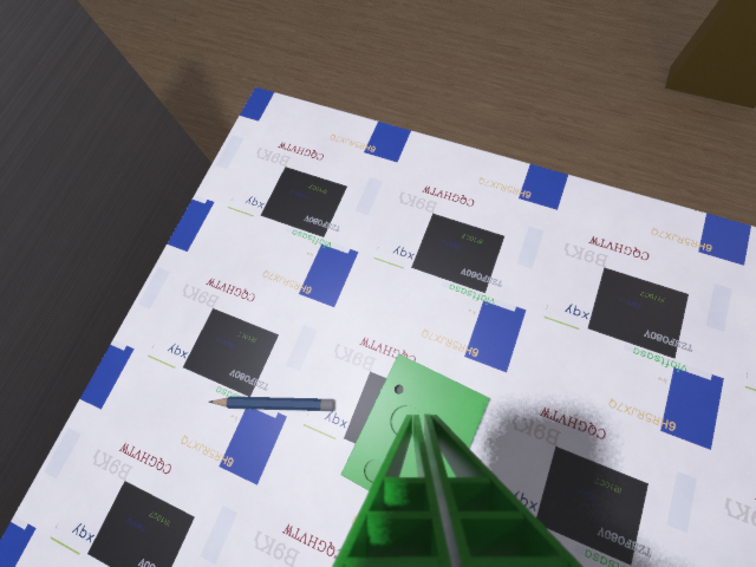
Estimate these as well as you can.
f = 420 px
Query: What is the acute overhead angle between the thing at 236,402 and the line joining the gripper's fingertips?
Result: 2 degrees
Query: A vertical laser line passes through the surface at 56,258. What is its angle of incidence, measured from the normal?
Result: 90 degrees
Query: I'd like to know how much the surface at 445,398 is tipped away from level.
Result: 0 degrees
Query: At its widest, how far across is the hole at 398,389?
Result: 0.8 centimeters
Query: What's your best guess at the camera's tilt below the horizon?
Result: 72 degrees
